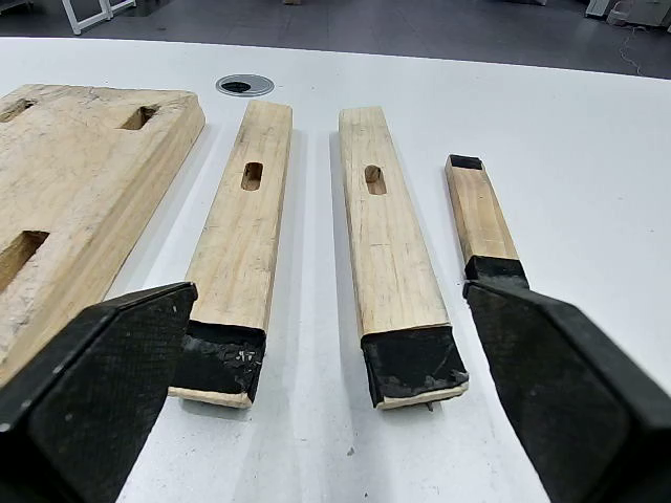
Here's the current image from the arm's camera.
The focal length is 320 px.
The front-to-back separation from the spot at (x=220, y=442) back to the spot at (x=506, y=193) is eleven centimetres.
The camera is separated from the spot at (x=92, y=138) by twenty centimetres.
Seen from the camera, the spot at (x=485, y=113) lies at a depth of thirty-two centimetres.
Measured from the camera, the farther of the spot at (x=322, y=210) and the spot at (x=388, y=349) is the spot at (x=322, y=210).
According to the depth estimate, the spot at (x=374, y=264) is fifteen centimetres from the camera.
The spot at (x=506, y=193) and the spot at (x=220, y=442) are twenty-three centimetres apart.
